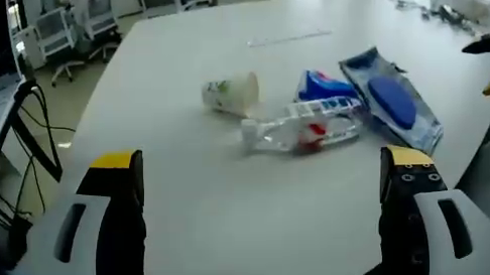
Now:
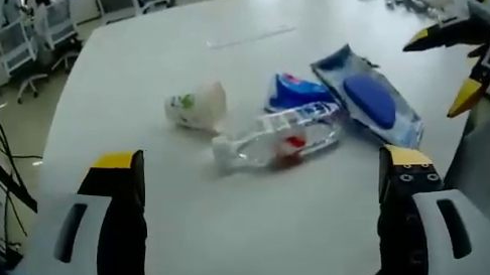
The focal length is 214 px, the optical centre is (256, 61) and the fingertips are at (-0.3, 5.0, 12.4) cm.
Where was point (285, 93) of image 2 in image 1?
[315, 88]
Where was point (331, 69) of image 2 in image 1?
[357, 68]
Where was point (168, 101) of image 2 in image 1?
[206, 86]
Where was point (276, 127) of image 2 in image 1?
[301, 114]
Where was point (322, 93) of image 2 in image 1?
[347, 90]
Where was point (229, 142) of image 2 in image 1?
[256, 124]
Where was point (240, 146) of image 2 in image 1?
[267, 130]
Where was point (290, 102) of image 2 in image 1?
[318, 96]
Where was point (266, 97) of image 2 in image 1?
[296, 90]
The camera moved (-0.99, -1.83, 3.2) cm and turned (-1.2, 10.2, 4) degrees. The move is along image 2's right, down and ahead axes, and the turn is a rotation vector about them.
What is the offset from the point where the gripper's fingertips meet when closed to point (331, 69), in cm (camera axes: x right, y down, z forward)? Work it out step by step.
Match in image 1: (357, 68)
Lens distortion: too large to triangulate
Depth ≈ 34.1 cm
Right of the camera ≈ 12.4 cm
Down from the camera ≈ 1.3 cm
Offset = (right, down, depth) - fingertips = (12.4, 1.3, 34.1) - (-0.3, 5.0, 12.4) = (12.7, -3.7, 21.7) cm
Would closing now pinch that exact spot? no
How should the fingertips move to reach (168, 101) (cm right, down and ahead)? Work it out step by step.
Match in image 1: (206, 86)
Lens distortion: too large to triangulate
Depth ≈ 30.1 cm
Right of the camera ≈ -13.3 cm
Down from the camera ≈ 6.0 cm
Offset = (right, down, depth) - fingertips = (-13.3, 6.0, 30.1) - (-0.3, 5.0, 12.4) = (-13.0, 1.0, 17.7) cm
Would closing now pinch that exact spot? no
